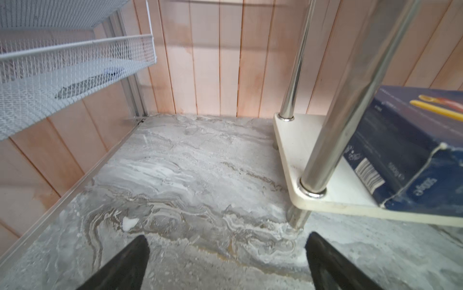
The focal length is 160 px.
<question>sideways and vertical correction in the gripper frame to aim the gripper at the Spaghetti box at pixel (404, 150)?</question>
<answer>Right: 16.0 centimeters, then up: 2.3 centimeters.</answer>
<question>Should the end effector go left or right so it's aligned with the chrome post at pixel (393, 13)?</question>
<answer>Right.</answer>
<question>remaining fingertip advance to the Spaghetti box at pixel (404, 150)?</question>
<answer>6.6 centimeters.</answer>
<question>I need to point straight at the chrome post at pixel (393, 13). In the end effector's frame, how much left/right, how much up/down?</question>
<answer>Right: 9.2 centimeters, then up: 11.0 centimeters.</answer>
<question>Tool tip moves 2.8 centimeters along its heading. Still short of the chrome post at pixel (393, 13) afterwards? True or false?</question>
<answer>True.</answer>
